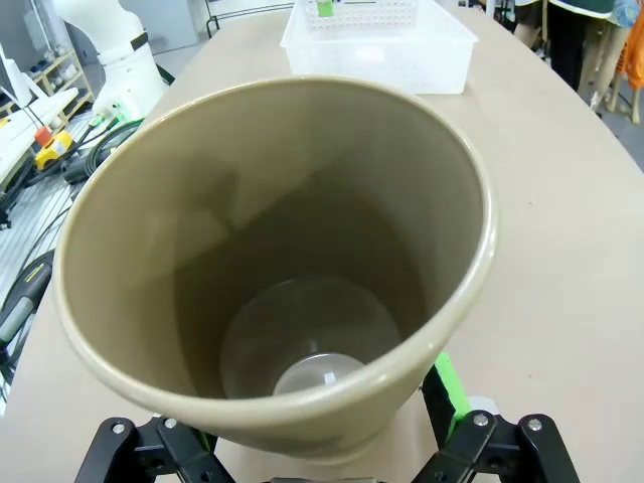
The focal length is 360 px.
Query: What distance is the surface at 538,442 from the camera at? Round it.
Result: 3in
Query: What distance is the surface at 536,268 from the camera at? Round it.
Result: 9in
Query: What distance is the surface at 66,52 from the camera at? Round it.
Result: 85in
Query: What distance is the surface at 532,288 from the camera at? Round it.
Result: 9in
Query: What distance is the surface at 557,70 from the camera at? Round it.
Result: 53in
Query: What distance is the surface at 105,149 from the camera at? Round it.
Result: 24in
